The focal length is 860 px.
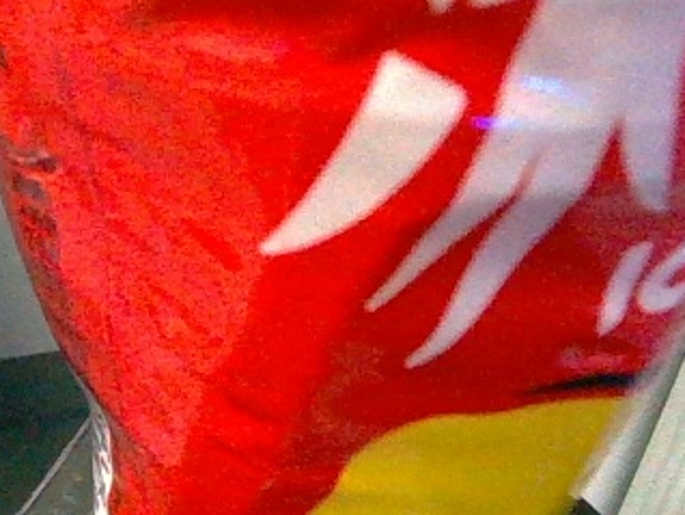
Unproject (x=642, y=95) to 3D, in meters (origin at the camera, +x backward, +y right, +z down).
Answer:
(-0.057, 0.019, -0.010)

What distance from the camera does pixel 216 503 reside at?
63mm

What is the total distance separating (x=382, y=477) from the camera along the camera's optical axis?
0.210ft

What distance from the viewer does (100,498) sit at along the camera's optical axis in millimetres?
74

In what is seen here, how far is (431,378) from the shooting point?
2.47 inches

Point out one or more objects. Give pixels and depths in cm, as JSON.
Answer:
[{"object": "drink", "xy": [367, 132], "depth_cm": 5.4}]

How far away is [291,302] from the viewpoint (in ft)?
0.193

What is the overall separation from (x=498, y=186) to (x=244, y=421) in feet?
0.078

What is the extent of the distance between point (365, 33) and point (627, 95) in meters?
0.017

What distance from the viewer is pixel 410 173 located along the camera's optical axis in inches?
2.17

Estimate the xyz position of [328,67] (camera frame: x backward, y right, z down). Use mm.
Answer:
(-53, -1, -12)

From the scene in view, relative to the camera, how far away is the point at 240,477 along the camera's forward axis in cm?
6.2

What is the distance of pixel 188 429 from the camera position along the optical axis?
6.2cm

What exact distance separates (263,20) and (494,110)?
1.5 centimetres
